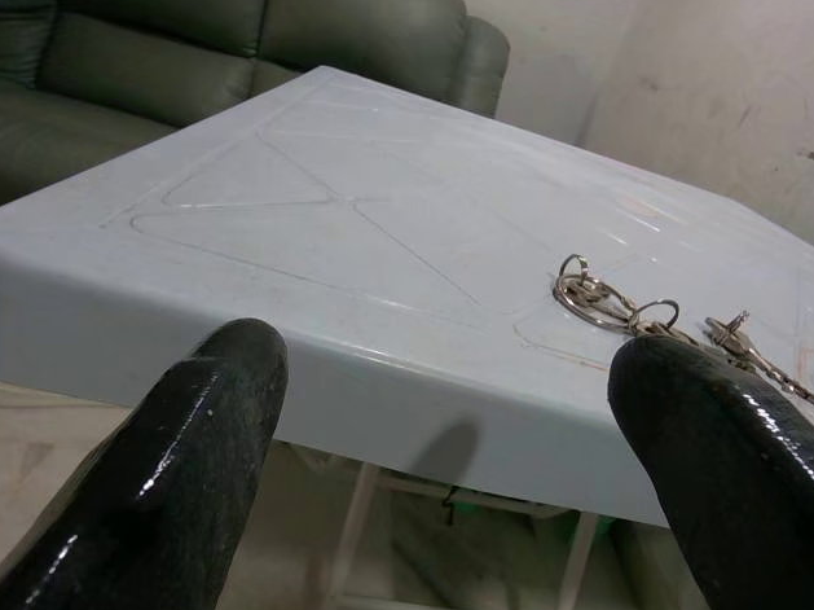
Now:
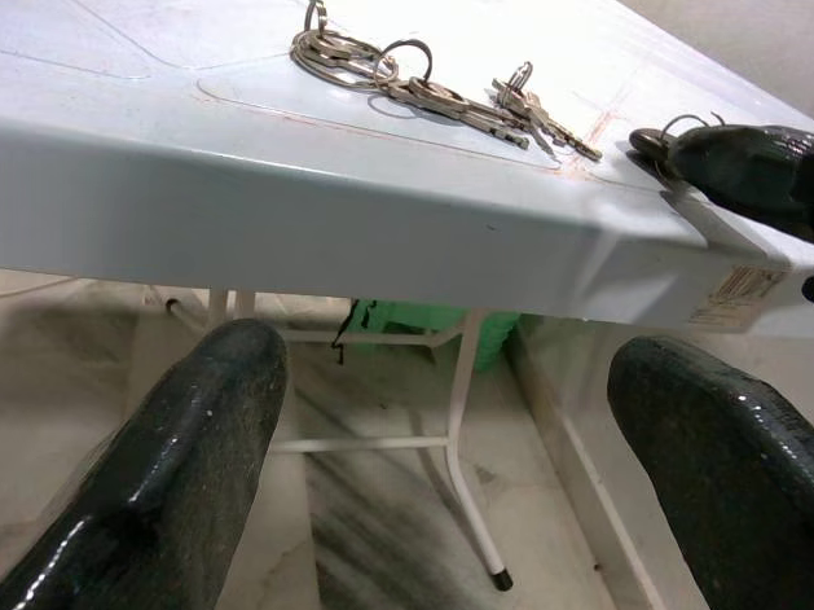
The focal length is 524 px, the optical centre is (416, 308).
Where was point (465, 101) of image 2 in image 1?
[699, 345]
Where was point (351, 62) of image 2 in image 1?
[599, 303]
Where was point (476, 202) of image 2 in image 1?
hidden
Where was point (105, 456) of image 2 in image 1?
on the gripper
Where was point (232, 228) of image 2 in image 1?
[561, 460]
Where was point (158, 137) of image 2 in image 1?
[523, 387]
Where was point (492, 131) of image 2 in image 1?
hidden
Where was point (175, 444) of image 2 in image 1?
on the gripper
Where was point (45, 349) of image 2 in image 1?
hidden
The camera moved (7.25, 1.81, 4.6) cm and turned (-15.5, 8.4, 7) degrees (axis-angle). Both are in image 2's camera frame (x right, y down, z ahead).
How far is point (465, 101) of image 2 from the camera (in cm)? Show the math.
In image 1: (699, 345)
Lens distortion: small
Without the rotation = (699, 345) rotated by (15.5, -8.4, -7) degrees = (606, 175)
Parallax in x = 606 - 465 = 141 px
Pixels from centre = 606 - 416 = 190 px
Depth = (focal length × move right - pixels from centre × move ahead) / parallax = (524 × 7.25 - 190 × 4.6) / 141 = (3799 - 874) / 141 = 2925 / 141 = 20.7 cm
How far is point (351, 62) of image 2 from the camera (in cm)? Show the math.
In image 1: (599, 303)
Lens distortion: small
Without the rotation = (599, 303) rotated by (15.5, -8.4, -7) degrees = (512, 142)
Parallax in x = 512 - 351 = 161 px
Pixels from centre = 512 - 416 = 96 px
Depth = (focal length × move right - pixels from centre × move ahead) / parallax = (524 × 7.25 - 96 × 4.6) / 161 = (3799 - 441.6) / 161 = 3357.4 / 161 = 20.9 cm
